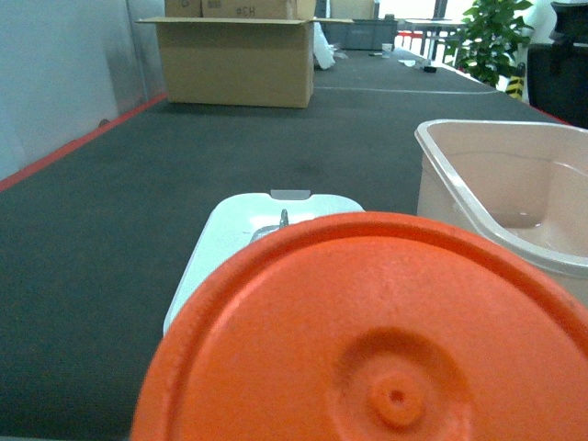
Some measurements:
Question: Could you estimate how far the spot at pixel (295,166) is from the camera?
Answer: 0.760 metres.

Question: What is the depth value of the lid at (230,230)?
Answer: 0.515 metres.

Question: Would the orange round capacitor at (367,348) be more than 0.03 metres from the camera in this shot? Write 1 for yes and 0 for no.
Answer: 1

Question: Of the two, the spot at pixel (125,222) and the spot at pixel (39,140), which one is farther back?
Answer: The spot at pixel (39,140).

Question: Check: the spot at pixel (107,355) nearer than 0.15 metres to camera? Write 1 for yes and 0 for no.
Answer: 0

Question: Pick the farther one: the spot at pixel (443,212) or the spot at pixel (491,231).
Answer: The spot at pixel (443,212).

